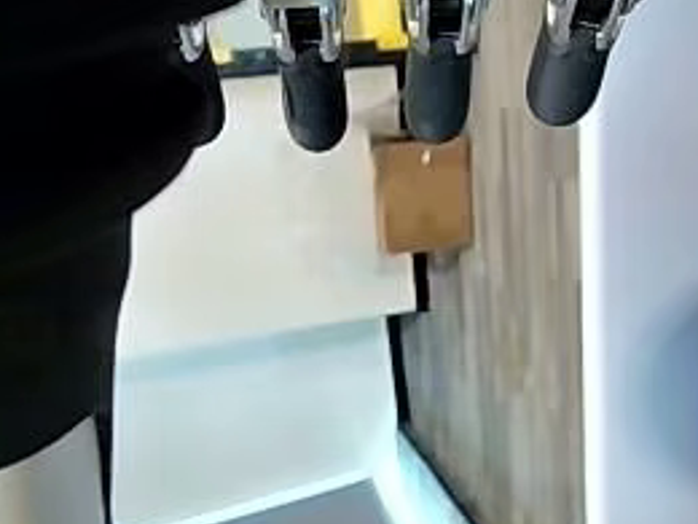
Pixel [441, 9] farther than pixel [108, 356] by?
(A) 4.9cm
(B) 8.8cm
(B) 8.8cm
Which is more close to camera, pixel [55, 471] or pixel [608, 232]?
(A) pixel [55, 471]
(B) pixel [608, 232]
(A) pixel [55, 471]
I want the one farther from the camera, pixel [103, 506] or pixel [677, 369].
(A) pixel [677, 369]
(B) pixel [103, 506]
(A) pixel [677, 369]
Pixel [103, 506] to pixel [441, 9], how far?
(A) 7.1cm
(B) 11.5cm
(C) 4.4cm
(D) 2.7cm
(B) 11.5cm
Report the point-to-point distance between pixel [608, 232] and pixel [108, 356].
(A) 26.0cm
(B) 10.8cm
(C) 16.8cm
(A) 26.0cm
